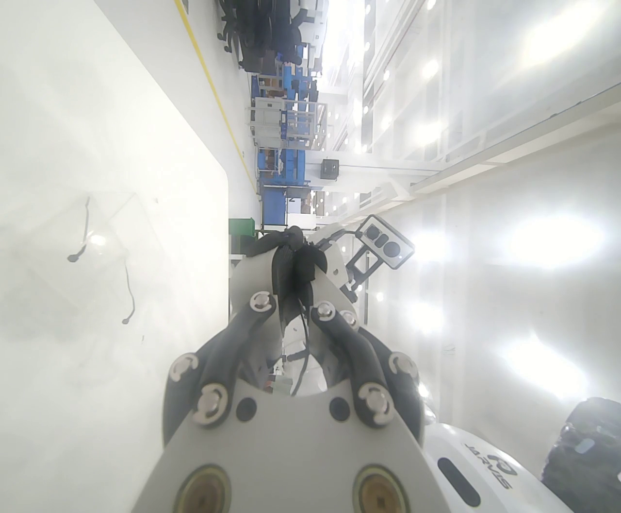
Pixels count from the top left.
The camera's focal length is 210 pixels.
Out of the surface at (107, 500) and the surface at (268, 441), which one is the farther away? surface at (107, 500)
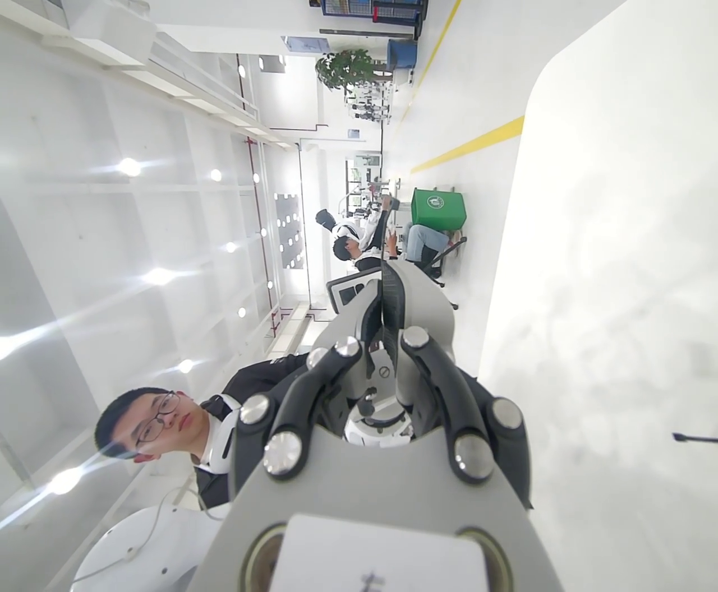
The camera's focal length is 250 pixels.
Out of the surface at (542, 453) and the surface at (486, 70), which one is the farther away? surface at (486, 70)
